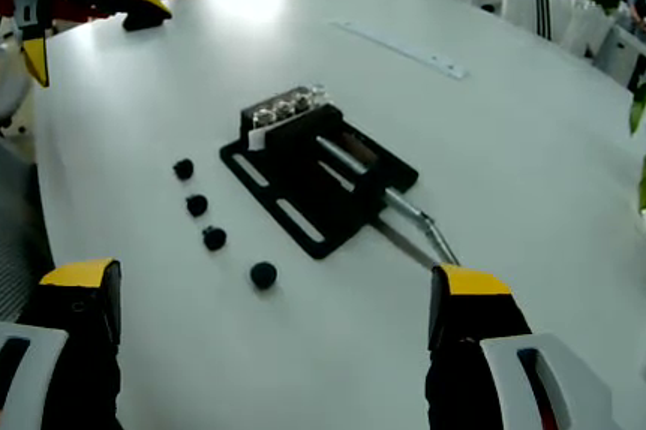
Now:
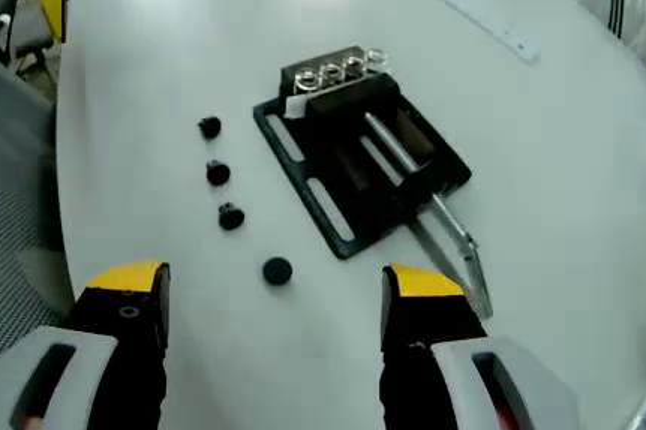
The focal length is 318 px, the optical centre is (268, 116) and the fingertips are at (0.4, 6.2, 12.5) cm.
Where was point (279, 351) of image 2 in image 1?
[273, 344]
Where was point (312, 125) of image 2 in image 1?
[272, 156]
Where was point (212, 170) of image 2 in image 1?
[191, 201]
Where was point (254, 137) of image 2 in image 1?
[223, 172]
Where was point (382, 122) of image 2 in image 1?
[333, 142]
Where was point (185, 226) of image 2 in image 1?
[173, 251]
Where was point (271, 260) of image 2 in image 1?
[257, 265]
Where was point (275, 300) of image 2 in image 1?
[263, 301]
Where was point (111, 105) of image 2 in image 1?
[88, 159]
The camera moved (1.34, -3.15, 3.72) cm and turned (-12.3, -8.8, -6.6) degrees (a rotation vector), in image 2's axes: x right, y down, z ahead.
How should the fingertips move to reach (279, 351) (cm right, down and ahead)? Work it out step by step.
Same point in image 1: (273, 344)
Lens distortion: large, but it has little effect on this depth
Without the rotation = (273, 344) rotated by (12.3, 8.8, 6.6) degrees = (299, 256)
Shift in y = 256 - 351 = -95 px
Pixels from centre = 256 - 116 = 140 px
Depth = (focal length × move down - pixels from centre × move ahead) / shift = (318 × (-3.15) - 140 × 3.72) / (-95) = (-1001.7 - 520.8) / (-95) = -1522.5 / (-95) = 16.0 cm
Right of the camera ≈ 0.7 cm
Down from the camera ≈ 14.8 cm
Offset = (right, down, depth) - fingertips = (0.7, 14.8, 16.0) - (0.4, 6.2, 12.5) = (0.3, 8.6, 3.5) cm
If I closed now, would that point be between the fingertips? no
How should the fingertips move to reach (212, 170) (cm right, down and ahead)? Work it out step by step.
Same point in image 1: (191, 201)
Lens distortion: too large to triangulate
Depth by eye ≈ 23.1 cm
Right of the camera ≈ -4.2 cm
Down from the camera ≈ 4.0 cm
Offset = (right, down, depth) - fingertips = (-4.2, 4.0, 23.1) - (0.4, 6.2, 12.5) = (-4.6, -2.2, 10.6) cm
If I closed now, would that point be between the fingertips? no
